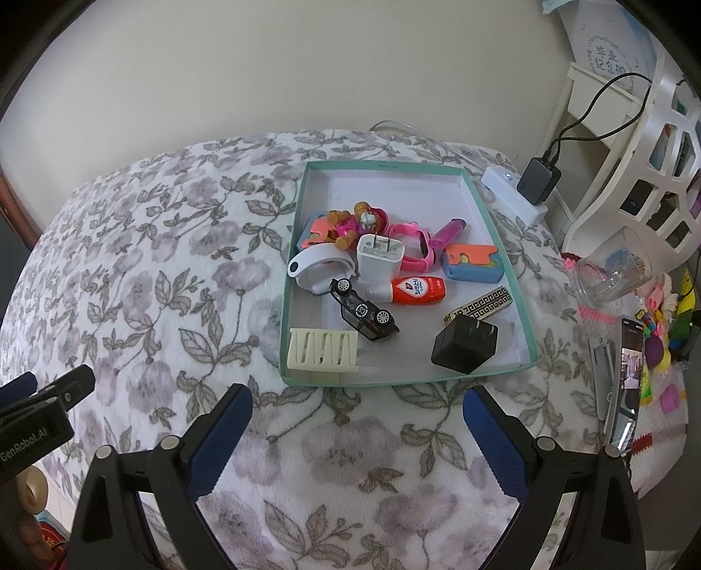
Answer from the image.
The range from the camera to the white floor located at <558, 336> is 0.249 metres.
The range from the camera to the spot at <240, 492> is 0.174 metres.
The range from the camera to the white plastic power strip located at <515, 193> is 0.329 metres.
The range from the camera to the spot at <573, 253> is 0.316 metres.
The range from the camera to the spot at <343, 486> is 0.183 metres.
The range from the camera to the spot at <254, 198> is 0.340 metres.
